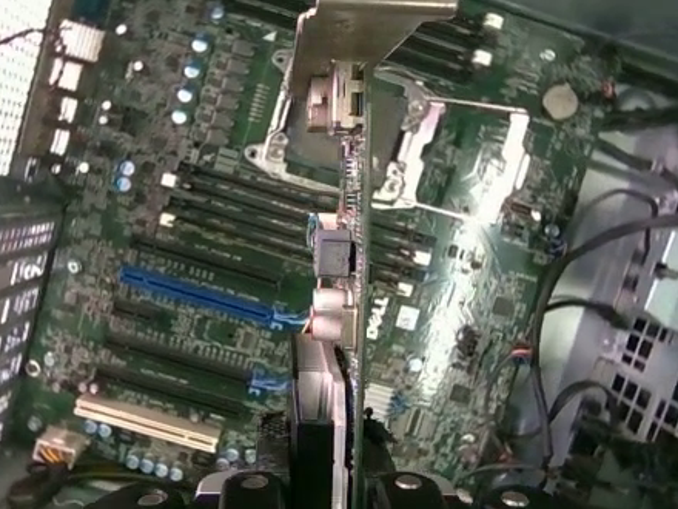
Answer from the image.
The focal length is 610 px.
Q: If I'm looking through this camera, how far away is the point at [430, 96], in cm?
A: The point at [430, 96] sits about 34.5 cm away.
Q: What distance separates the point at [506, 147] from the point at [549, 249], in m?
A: About 0.078 m, straight-line.
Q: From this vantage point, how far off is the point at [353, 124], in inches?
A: Roughly 5.2 in.
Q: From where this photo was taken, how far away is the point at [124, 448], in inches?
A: 14.1 in or so.
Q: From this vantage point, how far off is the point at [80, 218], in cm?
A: Somewhere near 34.2 cm.
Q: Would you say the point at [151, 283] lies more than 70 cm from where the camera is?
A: No
